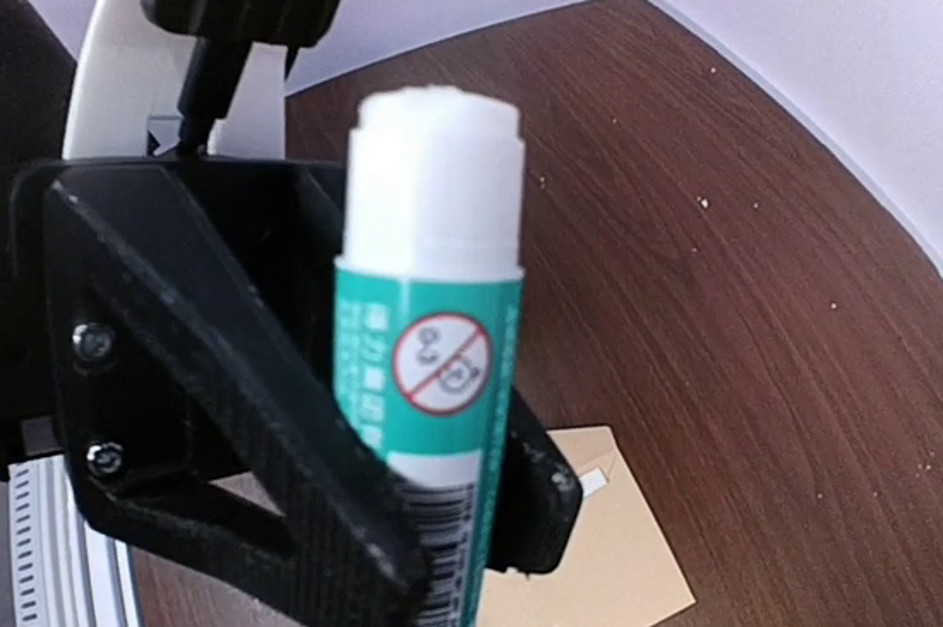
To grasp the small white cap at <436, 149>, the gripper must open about 1.7 centimeters.
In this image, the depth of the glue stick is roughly 5.2 centimeters.
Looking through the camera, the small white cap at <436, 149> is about 5.1 centimeters away.
